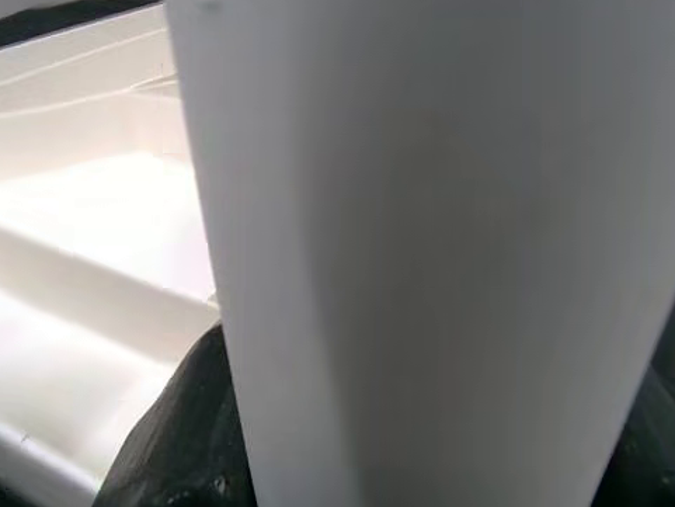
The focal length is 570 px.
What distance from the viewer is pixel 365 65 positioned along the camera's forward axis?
0.050 m

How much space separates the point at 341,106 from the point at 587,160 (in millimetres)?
23

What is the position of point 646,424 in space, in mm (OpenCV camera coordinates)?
(32, 18, 59)

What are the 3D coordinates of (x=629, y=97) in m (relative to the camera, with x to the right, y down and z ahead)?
(0.025, -0.014, 0.049)

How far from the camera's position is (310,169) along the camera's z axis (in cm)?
5.4

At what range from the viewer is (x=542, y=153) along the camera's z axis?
0.051 m

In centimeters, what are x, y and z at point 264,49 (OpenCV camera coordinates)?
(-0.6, -1.8, 5.1)

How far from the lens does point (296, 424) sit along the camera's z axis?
0.190ft

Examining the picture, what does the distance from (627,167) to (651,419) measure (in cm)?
2.7

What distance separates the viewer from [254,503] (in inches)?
2.43

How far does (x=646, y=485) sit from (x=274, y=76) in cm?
5.4

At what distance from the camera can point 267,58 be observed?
0.051m

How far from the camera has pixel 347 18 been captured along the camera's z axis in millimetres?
48

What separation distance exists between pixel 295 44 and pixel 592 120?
2.7cm

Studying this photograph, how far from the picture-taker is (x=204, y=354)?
0.067m

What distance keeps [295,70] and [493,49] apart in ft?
0.056

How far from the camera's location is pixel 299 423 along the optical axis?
0.058m
